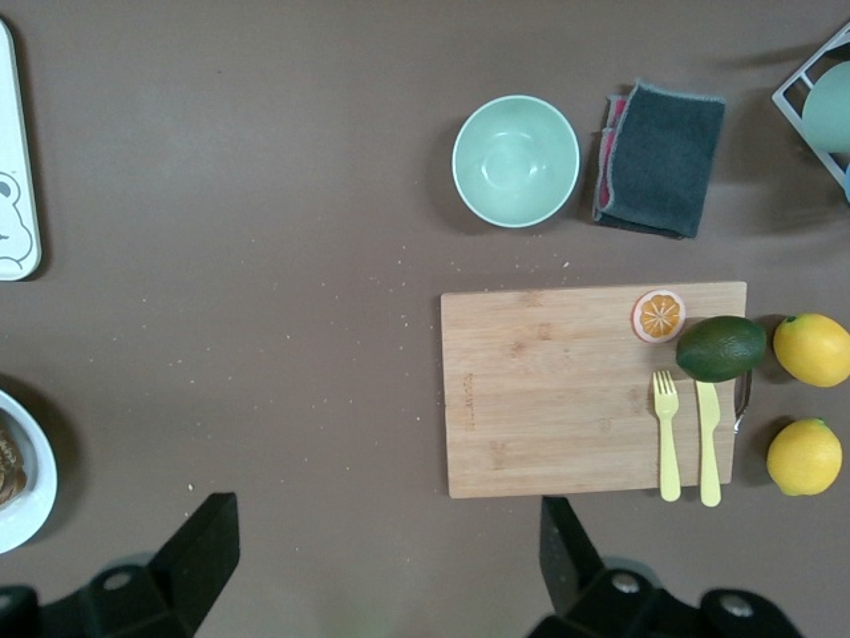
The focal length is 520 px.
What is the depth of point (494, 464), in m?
0.586
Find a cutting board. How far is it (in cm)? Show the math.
Location: (547, 368)
Opposite edges: (592, 288), (601, 491)
Size in the image = sqrt((601 - 592)^2 + (491 - 288)^2) = 203 px
Physical size: about 23.8 cm
Distance = focal length * physical size / size in the image = 520 * 23.8 / 203 = 61.0 cm
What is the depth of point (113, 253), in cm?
55.3
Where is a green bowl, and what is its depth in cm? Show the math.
Location: (514, 158)
Opposite edges: (515, 96), (515, 226)
Size in the image = 226 - 96 = 130 px
Physical size: about 12.0 cm
Distance = focal length * physical size / size in the image = 520 * 12.0 / 130 = 48.0 cm
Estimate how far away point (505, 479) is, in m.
0.590
